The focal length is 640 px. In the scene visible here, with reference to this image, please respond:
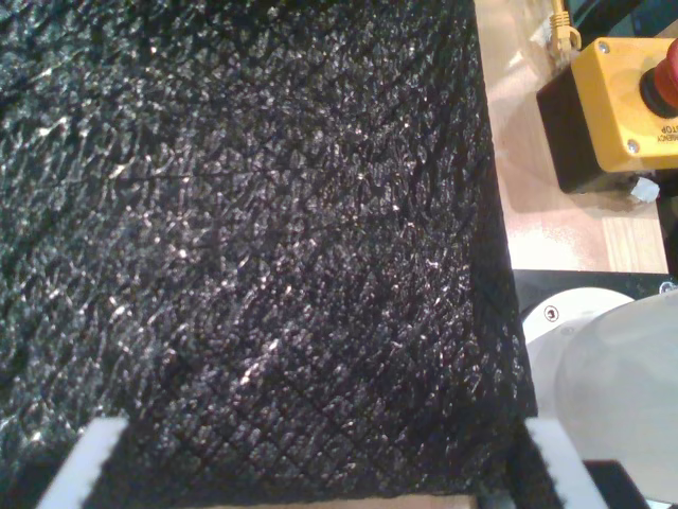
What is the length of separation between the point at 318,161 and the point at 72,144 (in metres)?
0.085

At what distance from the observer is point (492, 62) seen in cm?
39.5

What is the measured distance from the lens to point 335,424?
0.215 m

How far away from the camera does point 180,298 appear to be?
21.1cm

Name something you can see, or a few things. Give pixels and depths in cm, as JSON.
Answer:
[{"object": "mat", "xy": [245, 212], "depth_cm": 22.7}, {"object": "yellow stop-button box", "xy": [620, 106], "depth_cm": 34.0}]

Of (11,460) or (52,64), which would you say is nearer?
(11,460)

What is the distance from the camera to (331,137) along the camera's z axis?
0.250 meters

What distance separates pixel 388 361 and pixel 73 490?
5.36 inches

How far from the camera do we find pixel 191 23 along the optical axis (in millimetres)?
247

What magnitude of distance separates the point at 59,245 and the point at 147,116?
0.056 meters

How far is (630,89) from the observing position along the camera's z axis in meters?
0.344

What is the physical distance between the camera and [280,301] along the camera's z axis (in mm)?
220

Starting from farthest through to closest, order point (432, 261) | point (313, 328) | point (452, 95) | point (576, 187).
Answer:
point (576, 187)
point (452, 95)
point (432, 261)
point (313, 328)

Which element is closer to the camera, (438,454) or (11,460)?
(11,460)

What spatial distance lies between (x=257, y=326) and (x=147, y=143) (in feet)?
0.243

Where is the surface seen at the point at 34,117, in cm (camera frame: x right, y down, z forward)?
(-10.2, -4.7, 21.7)

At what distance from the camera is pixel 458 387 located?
232 millimetres

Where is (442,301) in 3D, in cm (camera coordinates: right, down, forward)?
(3.8, 1.6, 24.0)
